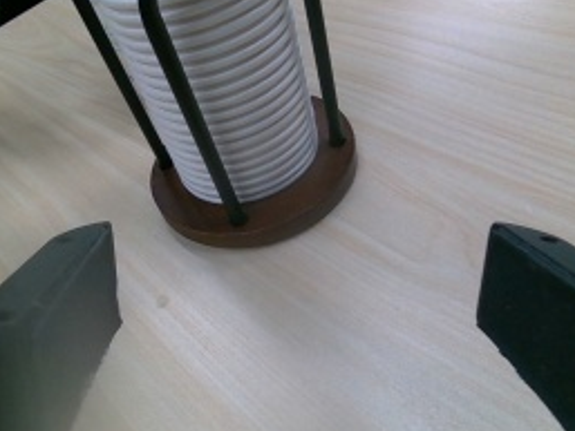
Is it the case that pixel column 392, row 199 is closer to the camera than pixel column 164, row 108? (yes/no)
No

Does pixel column 486, row 219 lie beyond 10 cm of the camera? (yes/no)
Yes

Let me know whether pixel column 392, row 286 is farther from the camera than 8 cm. (yes/no)
Yes

how far apart pixel column 229, row 197 and pixel column 432, row 416
(in cm) Reply in plain English.
Straight-line distance, pixel column 229, row 197 to pixel column 432, row 416: 11.1 cm.

